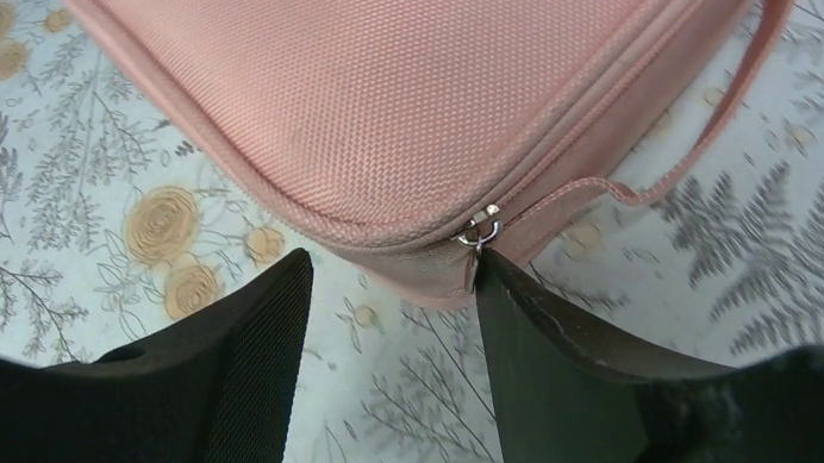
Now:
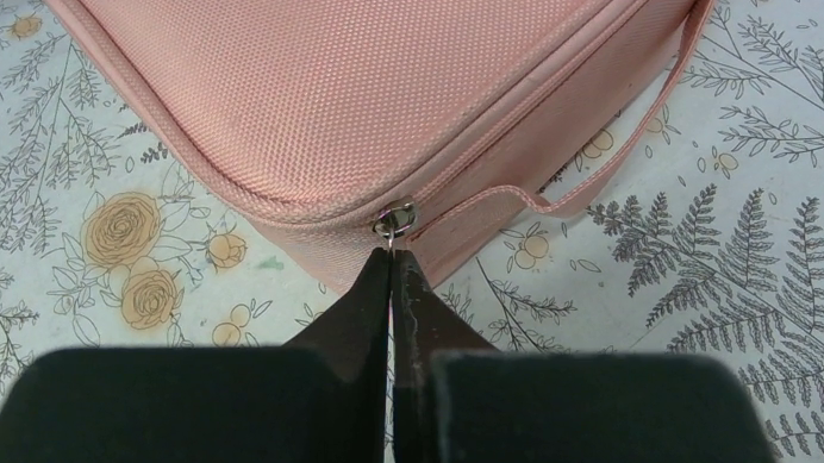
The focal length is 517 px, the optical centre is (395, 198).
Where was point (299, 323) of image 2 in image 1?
[339, 317]
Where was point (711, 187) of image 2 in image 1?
[783, 165]
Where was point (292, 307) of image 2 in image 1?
[332, 301]
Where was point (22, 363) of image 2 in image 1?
[75, 359]
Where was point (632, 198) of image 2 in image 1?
[692, 179]
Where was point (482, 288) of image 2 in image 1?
hidden
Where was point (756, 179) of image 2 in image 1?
out of view
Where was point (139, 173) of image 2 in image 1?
[175, 167]
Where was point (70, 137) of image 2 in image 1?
[107, 132]
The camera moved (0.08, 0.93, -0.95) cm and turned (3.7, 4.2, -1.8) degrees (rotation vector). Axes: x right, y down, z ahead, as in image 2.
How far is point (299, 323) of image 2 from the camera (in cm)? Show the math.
In image 1: (339, 317)
Lens distortion: small
Corrected for the turn = (339, 317) rotated by (-3.7, -4.2, 1.8) degrees = (295, 352)
Shift in y = 352 − 323 = 29 px
Pixels from centre = 352 − 198 = 154 px
Depth = (focal length × move down − pixels from centre × move ahead) ÷ shift = (517 × 0.93 − 154 × (-0.95)) ÷ 29 = (480.81 − (-146.3)) ÷ 29 = 627.11 ÷ 29 = 21.6 cm
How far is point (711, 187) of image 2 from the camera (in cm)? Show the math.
In image 1: (783, 165)
Lens distortion: small
Corrected for the turn = (783, 165) rotated by (-3.7, -4.2, 1.8) degrees = (727, 210)
Shift in y = 210 − 187 = 23 px
Pixels from centre = 210 − 198 = 12 px
Depth = (focal length × move down − pixels from centre × move ahead) ÷ shift = (517 × 0.93 − 12 × (-0.95)) ÷ 23 = (480.81 − (-11.4)) ÷ 23 = 492.21 ÷ 23 = 21.4 cm
